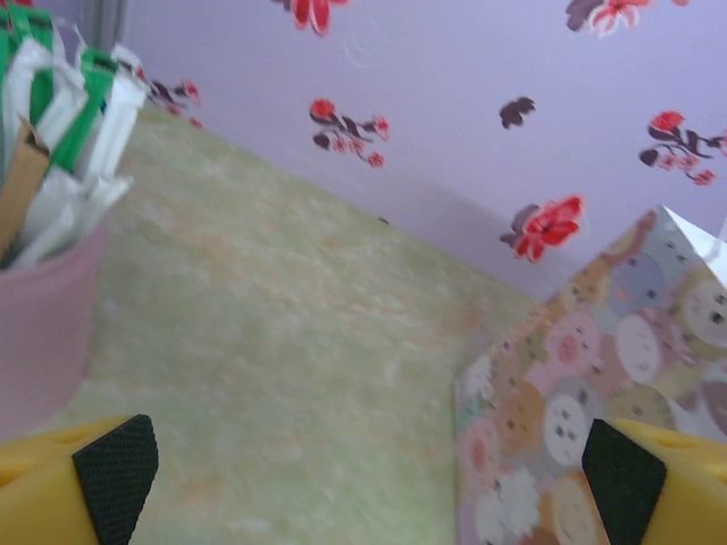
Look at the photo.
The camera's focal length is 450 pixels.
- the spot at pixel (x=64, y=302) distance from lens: 22 centimetres
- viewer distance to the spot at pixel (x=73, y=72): 18 centimetres
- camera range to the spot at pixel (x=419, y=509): 38 centimetres
